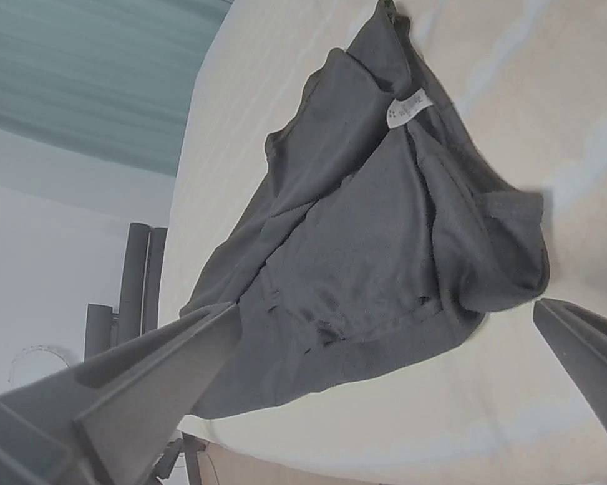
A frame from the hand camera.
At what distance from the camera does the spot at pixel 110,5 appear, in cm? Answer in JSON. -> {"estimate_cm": 133.3}
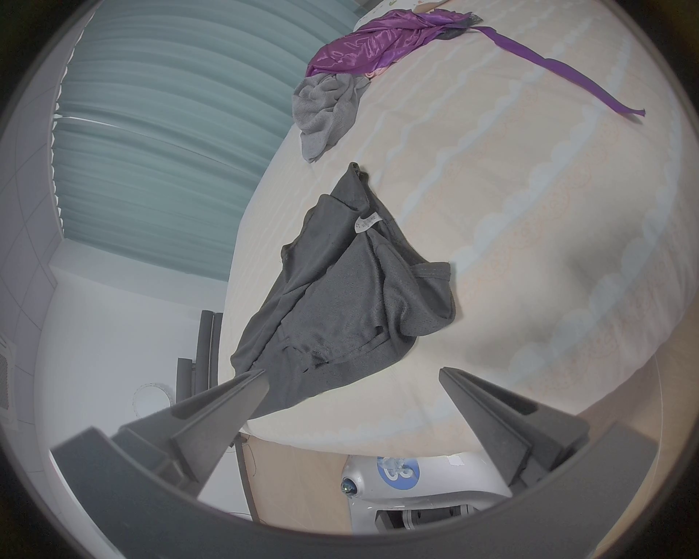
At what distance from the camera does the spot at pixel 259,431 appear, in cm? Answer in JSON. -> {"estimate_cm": 32.2}
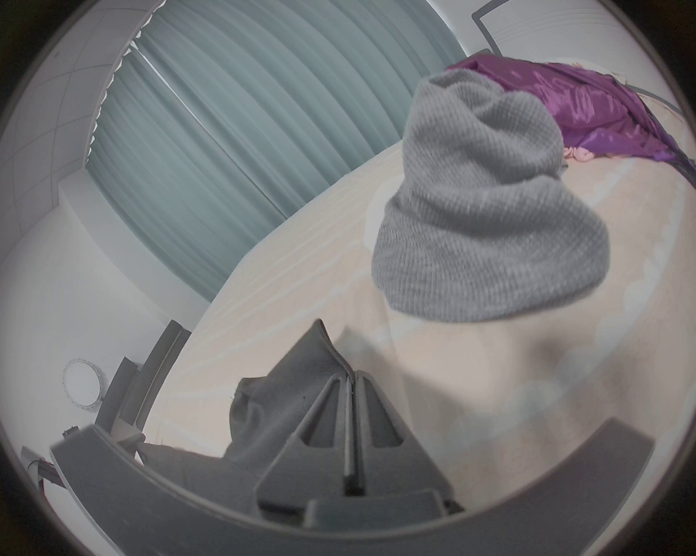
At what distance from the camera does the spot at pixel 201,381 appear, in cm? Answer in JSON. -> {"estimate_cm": 27.7}
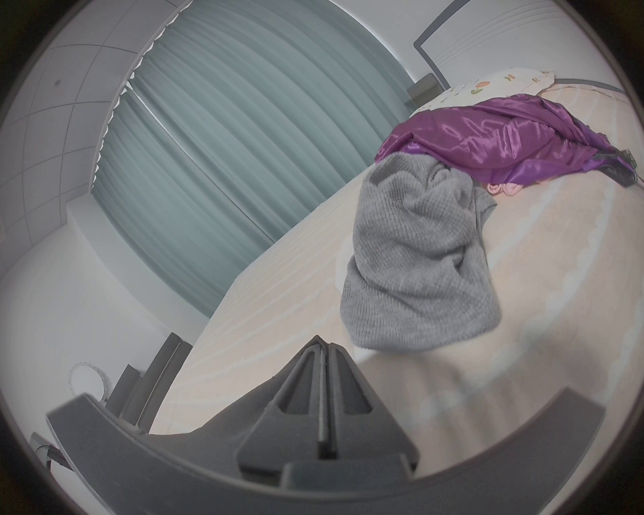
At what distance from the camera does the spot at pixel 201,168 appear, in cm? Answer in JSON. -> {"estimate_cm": 117.7}
